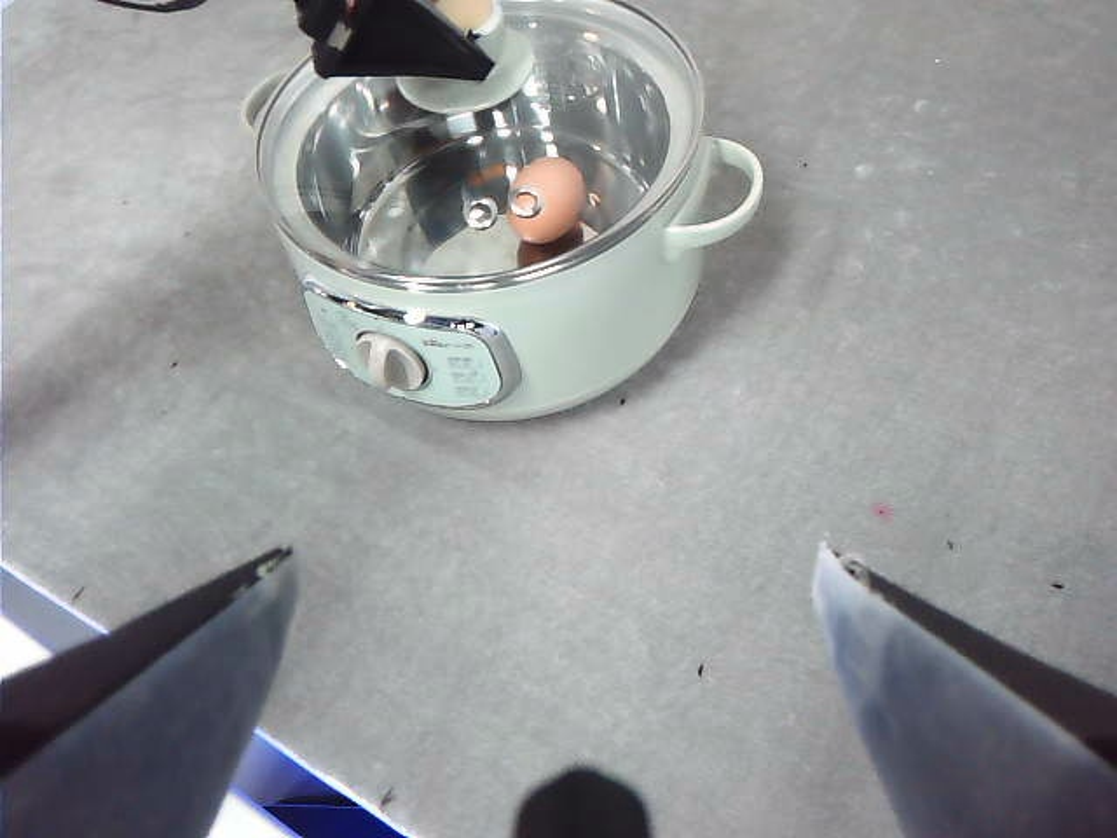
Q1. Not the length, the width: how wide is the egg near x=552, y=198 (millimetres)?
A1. My estimate is 48 millimetres.

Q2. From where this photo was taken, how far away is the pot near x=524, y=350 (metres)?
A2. Roughly 0.397 metres.

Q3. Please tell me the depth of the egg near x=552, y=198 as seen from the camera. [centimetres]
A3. Roughly 43.1 centimetres from the viewpoint.

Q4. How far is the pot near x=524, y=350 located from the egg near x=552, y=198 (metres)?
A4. Estimated: 0.094 metres.

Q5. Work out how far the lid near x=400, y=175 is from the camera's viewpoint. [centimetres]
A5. Estimated at 49.1 centimetres.

